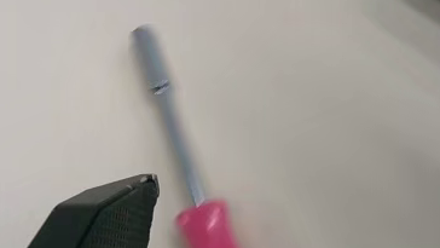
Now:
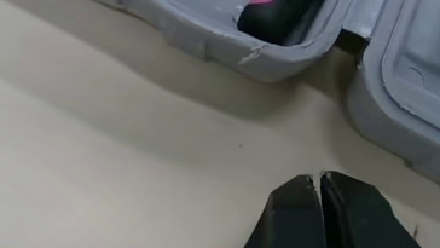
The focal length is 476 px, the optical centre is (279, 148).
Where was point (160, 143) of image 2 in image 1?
out of view
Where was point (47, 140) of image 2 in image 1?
out of view
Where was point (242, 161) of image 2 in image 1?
out of view
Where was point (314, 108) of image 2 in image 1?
out of view
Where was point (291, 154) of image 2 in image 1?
out of view
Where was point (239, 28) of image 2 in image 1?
out of view
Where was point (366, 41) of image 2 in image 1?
out of view
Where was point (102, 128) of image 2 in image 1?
out of view
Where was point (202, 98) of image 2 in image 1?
out of view
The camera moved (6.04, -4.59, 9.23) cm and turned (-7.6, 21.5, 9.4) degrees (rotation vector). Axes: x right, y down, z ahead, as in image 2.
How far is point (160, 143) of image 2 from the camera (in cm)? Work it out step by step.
In image 1: out of view, so can't triangulate
Depth by eye ≈ 12.3 cm
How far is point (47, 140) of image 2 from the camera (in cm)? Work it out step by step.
In image 1: out of view, so can't triangulate
Depth by eye ≈ 11.6 cm
